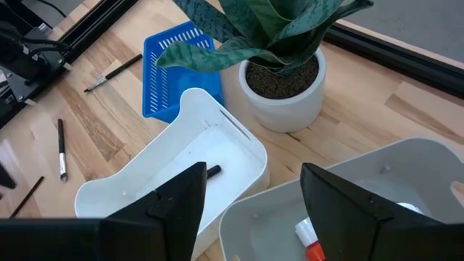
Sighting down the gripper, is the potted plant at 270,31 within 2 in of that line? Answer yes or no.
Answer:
No.
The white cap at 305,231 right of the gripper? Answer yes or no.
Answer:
Yes.
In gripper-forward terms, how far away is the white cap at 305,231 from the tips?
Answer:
Approx. 83 mm.
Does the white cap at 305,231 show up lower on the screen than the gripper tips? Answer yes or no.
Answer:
Yes.
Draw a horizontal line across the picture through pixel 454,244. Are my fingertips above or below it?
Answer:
Above.
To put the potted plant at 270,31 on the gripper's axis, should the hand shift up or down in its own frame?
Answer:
Up.
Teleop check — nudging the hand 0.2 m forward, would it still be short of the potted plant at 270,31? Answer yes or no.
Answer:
No.
